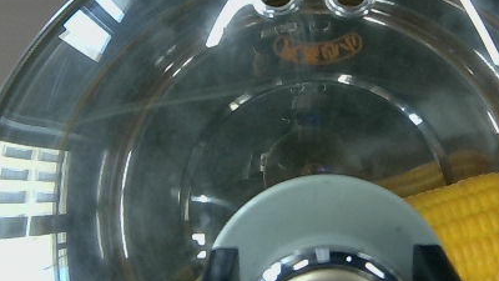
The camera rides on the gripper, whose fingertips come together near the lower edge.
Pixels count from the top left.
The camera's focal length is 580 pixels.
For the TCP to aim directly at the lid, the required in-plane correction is 0.017 m to the left and 0.058 m up.
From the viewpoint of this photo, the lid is 0.260 m away.
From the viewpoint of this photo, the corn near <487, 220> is 0.224 m away.
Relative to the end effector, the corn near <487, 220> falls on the right.
